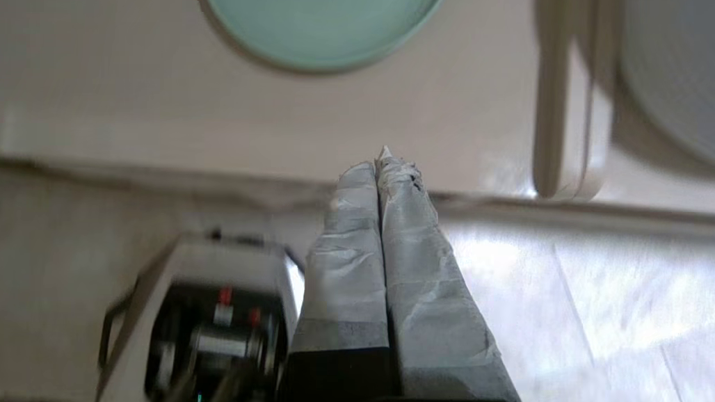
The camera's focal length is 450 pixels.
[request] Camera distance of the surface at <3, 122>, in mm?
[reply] 358 mm
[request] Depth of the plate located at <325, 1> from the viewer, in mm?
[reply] 351 mm
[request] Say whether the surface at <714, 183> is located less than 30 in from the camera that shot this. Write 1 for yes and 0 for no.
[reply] 1
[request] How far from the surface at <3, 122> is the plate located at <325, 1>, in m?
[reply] 0.284 m
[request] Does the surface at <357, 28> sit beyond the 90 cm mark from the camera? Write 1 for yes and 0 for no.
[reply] 0
